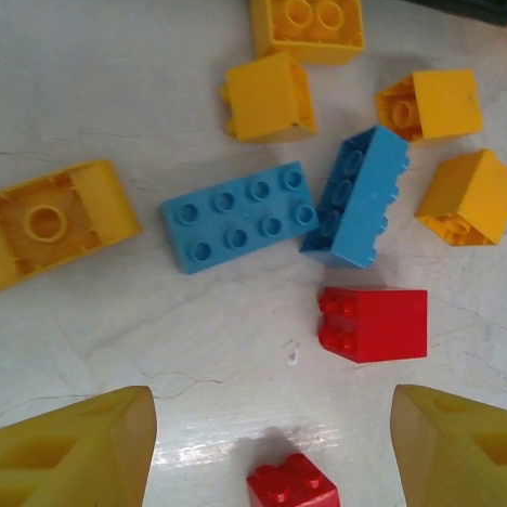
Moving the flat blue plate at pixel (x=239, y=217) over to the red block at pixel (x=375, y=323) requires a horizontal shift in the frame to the right.
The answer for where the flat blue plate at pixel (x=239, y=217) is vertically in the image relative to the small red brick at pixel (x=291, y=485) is up.
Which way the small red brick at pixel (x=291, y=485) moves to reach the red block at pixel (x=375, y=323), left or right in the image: right.
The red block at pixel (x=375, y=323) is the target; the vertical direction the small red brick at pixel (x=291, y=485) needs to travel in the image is up.
